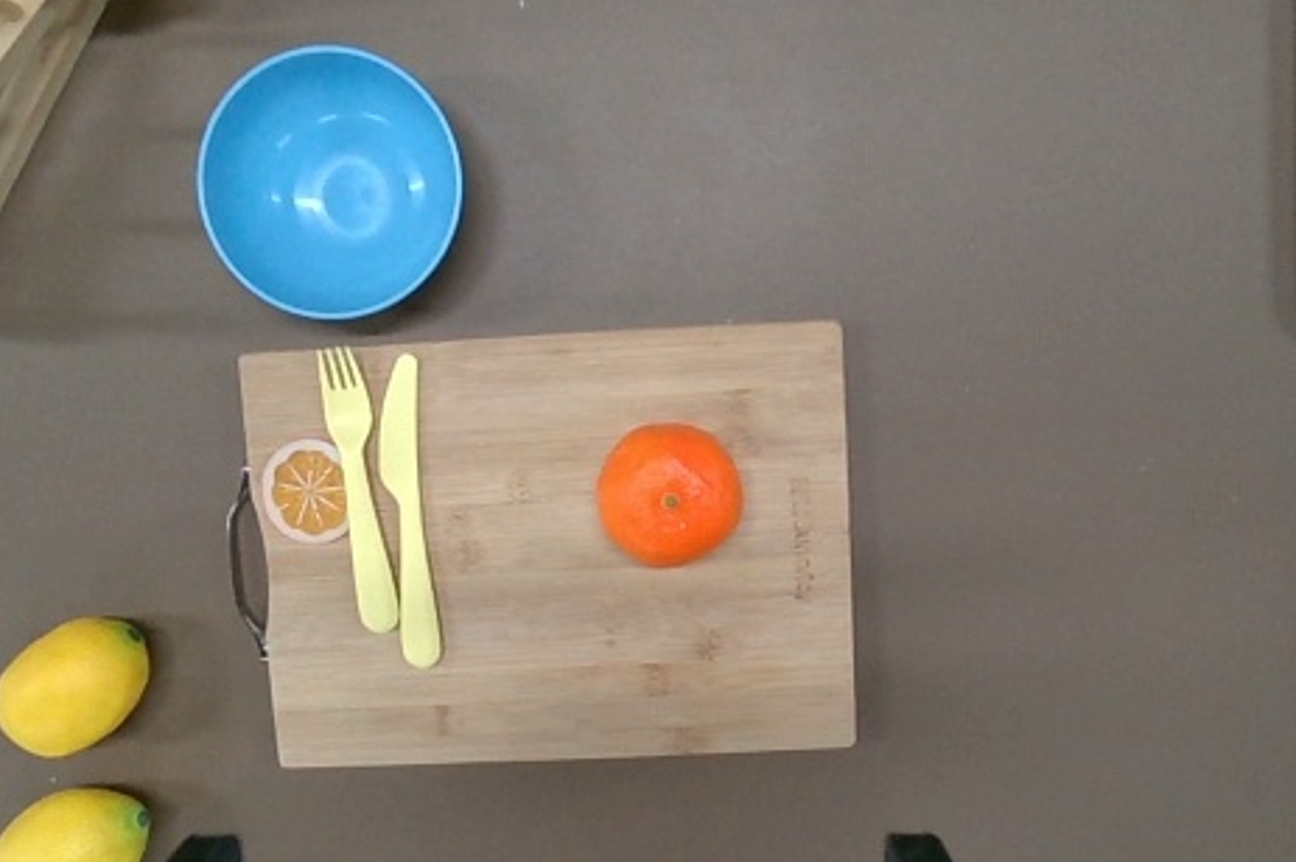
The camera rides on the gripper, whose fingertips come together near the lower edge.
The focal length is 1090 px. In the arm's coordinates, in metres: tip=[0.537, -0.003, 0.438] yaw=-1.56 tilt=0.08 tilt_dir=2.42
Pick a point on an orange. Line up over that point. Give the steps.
Orange: pixel (667, 485)
Spot straight below the gripper: (654, 464)
Offset right in the picture ~ 0.007 m
Offset up in the picture ~ -0.010 m
Picture right, in the arm's axes = (cos(yaw), sin(yaw)) = (cos(-1.56), sin(-1.56)) = (0.011, -1.000)
Picture up, in the arm's axes = (-sin(yaw), cos(yaw)) = (1.000, 0.011)
Move = offset right * picture right + offset up * picture up = 0.007 * (0.011, -1.000) + (-0.010) * (1.000, 0.011) = (-0.010, -0.007) m
New position = tip + move = (0.537, -0.003) + (-0.010, -0.007) = (0.527, -0.010) m
Distance to move = sqrt((-0.010)**2 + (-0.007)**2) = 0.012 m
Lined up before the move (within 0.02 m)? 0.012 < 0.02, so yes
